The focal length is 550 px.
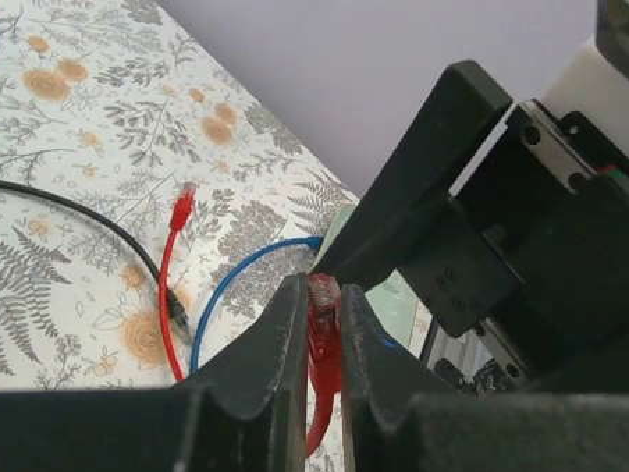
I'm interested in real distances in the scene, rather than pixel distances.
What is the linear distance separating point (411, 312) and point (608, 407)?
0.604m

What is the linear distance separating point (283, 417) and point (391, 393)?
0.015 meters

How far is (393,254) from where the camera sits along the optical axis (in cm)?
20.2

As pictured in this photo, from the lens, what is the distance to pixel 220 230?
0.544 m

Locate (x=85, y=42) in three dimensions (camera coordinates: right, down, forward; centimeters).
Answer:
(-24.3, -20.5, 57.9)

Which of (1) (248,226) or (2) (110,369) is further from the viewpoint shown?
(1) (248,226)

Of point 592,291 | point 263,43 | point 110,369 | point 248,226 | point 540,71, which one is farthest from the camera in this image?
point 263,43

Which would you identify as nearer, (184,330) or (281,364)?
(281,364)

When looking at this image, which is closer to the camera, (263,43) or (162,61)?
(162,61)

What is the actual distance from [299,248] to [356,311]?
48.5cm

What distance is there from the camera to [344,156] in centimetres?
75.7

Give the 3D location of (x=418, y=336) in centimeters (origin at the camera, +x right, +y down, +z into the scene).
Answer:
(12.2, 11.7, 63.9)

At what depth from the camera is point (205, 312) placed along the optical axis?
46.0 centimetres

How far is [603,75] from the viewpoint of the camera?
153mm

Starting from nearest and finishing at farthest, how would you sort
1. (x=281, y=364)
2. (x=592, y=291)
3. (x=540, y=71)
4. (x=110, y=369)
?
(x=281, y=364)
(x=592, y=291)
(x=110, y=369)
(x=540, y=71)

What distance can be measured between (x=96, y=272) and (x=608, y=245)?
38.2 centimetres

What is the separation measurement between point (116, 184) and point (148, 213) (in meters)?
0.039

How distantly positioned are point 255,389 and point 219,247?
0.461 m

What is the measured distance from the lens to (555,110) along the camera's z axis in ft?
0.547

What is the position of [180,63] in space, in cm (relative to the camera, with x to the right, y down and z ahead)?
(-16.2, -20.8, 65.9)

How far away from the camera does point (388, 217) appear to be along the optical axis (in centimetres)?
17.8

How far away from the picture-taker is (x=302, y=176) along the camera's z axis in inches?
26.91

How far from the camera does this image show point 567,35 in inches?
23.29
